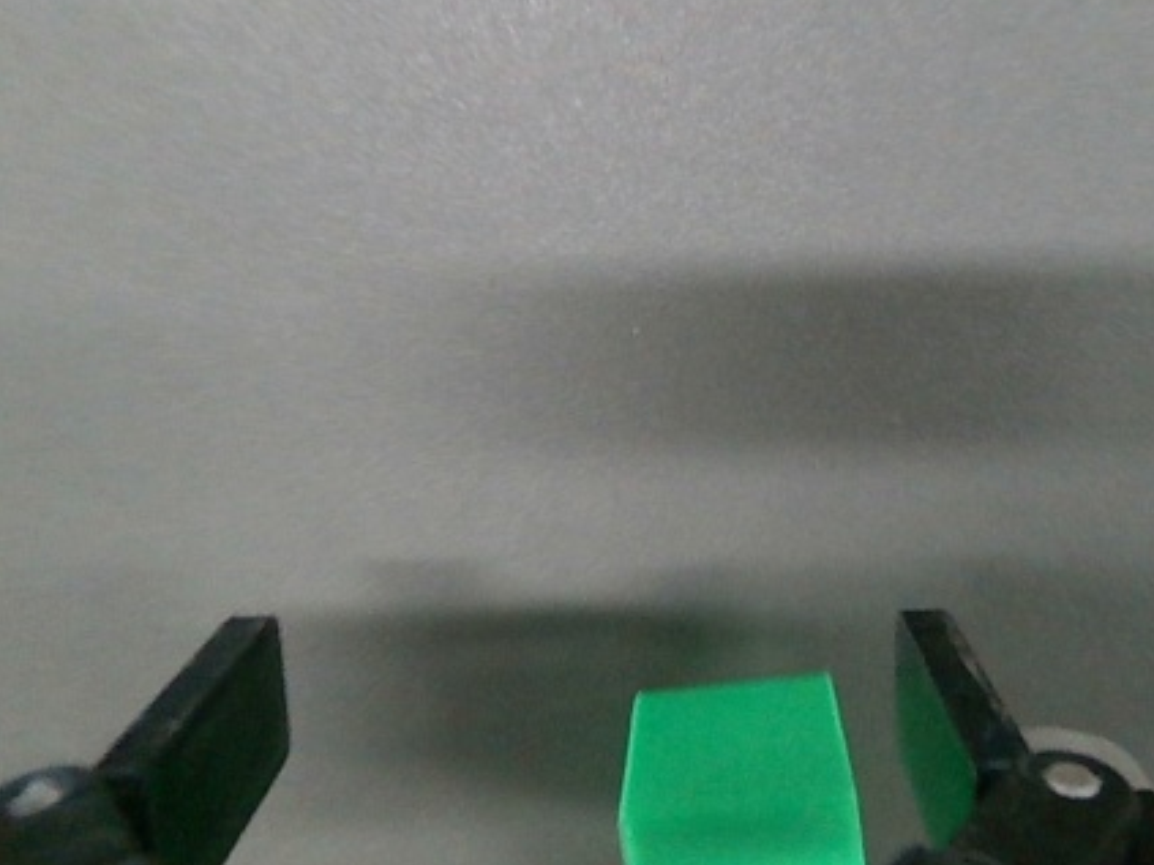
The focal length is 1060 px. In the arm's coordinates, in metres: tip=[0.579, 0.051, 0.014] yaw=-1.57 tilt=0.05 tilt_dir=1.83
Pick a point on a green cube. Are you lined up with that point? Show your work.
Green cube: pixel (737, 798)
Where the gripper would land: (604, 641)
Error right in the image ≈ 0.022 m
Error up in the image ≈ -0.012 m
Image right, in the arm's axes = (cos(yaw), sin(yaw)) = (cos(-1.57), sin(-1.57)) = (0.001, -1.000)
Image up, in the arm's axes = (-sin(yaw), cos(yaw)) = (1.000, 0.001)
Move = error right × image right + error up × image up = 0.022 × (0.001, -1.000) + (-0.012) × (1.000, 0.001) = (-0.012, -0.022) m
Target = tip + move = (0.579, 0.051) + (-0.012, -0.022) = (0.567, 0.029) m
Distance to move = √((-0.012)² + (-0.022)²) = 0.025 m
Lined up (within 0.02 m)? 0.025 ≥ 0.02, so no
